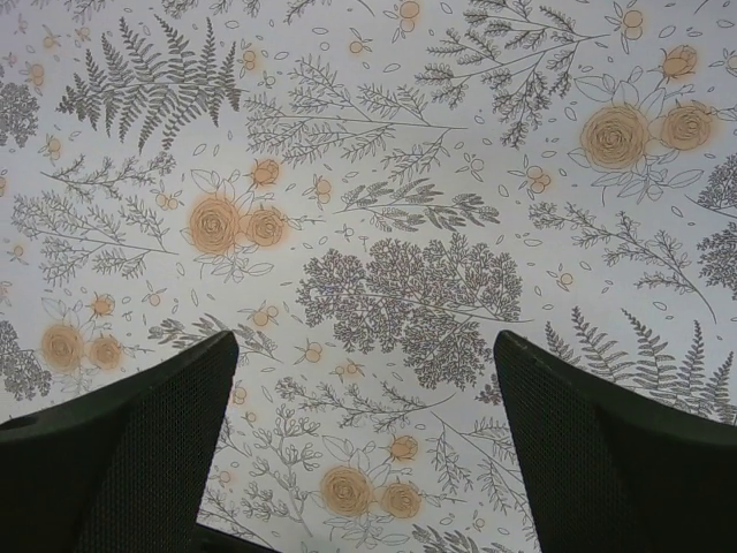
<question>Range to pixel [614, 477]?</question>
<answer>Approximately 77 mm.</answer>
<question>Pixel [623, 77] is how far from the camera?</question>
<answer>Close to 278 mm.</answer>
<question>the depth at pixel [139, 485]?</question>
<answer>Around 88 mm.</answer>
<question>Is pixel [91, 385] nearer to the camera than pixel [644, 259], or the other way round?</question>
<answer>Pixel [644, 259], I think.</answer>
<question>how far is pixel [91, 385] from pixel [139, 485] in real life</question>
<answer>Somewhere around 337 mm.</answer>
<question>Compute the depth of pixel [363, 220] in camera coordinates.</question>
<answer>That's 315 mm.</answer>
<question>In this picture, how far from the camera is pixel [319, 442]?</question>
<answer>The depth is 333 mm.</answer>
